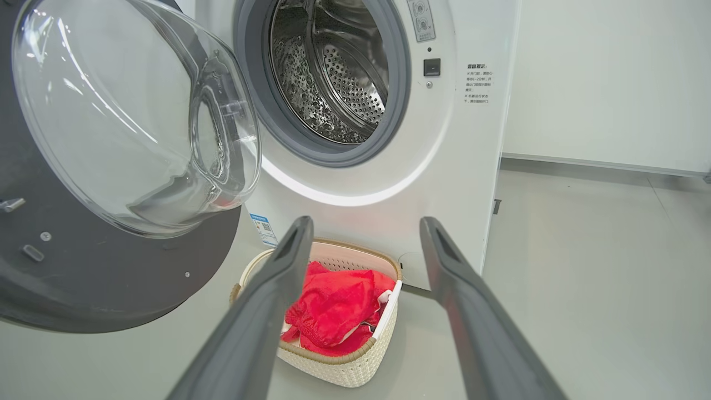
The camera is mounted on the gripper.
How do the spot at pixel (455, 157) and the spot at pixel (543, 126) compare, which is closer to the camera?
The spot at pixel (455, 157)
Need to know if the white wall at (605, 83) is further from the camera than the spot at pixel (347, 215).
Yes
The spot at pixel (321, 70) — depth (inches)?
Approximately 29.9in
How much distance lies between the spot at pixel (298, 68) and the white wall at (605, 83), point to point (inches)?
Approximately 32.5in
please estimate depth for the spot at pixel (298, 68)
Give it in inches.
Approximately 29.2in
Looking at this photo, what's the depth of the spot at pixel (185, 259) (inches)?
Approximately 10.9in
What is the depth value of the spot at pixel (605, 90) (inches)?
Approximately 27.5in
